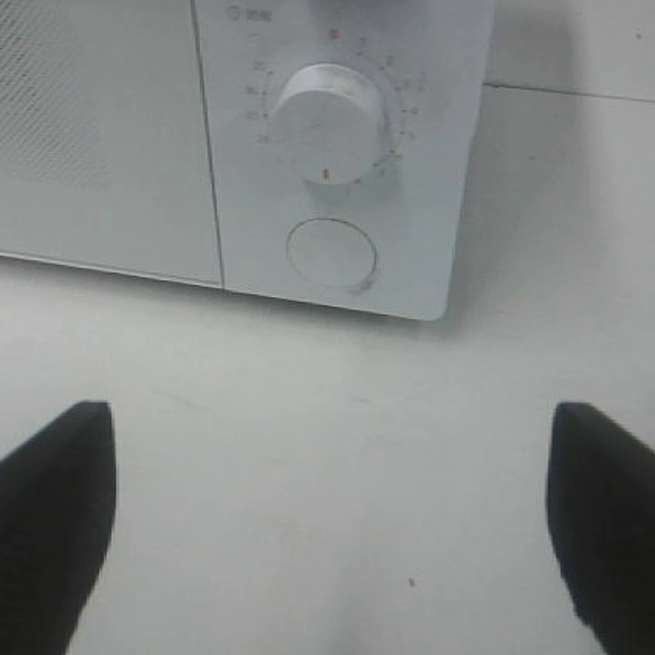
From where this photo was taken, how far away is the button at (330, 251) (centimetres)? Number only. 30.2
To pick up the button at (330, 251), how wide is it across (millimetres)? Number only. 36
